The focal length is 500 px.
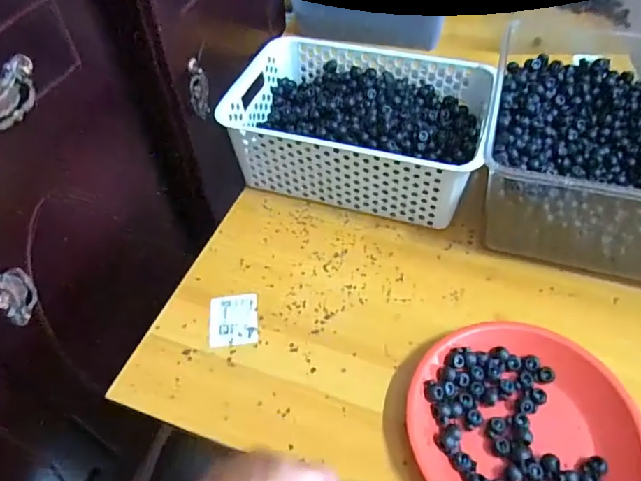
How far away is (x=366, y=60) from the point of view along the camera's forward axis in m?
0.67

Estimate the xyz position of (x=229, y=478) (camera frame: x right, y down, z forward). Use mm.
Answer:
(-60, 158, 331)

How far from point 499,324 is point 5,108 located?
1.652 ft

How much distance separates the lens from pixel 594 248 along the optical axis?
515 mm

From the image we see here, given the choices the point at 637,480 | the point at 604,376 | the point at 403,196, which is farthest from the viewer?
the point at 403,196

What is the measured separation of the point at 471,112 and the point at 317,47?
0.23 meters

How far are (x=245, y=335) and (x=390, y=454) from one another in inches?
7.22

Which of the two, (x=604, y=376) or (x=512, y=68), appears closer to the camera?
(x=604, y=376)

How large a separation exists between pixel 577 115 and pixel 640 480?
418 millimetres

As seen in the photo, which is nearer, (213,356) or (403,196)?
(213,356)

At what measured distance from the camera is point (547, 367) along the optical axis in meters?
0.47

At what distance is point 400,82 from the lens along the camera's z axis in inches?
26.31

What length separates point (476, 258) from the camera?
571 millimetres

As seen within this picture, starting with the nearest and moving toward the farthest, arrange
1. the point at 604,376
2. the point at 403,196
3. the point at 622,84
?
the point at 604,376 → the point at 403,196 → the point at 622,84

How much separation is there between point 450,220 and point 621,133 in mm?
239

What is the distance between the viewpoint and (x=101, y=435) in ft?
2.45

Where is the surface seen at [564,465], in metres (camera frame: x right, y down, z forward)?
(0.204, 0.188, 0.417)

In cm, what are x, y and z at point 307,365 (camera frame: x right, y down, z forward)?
(-1.2, 12.4, 49.2)

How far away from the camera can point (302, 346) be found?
506mm

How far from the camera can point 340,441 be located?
1.463 ft

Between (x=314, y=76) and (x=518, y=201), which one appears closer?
(x=518, y=201)

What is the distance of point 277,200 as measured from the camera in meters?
0.64

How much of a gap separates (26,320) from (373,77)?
1.664 feet
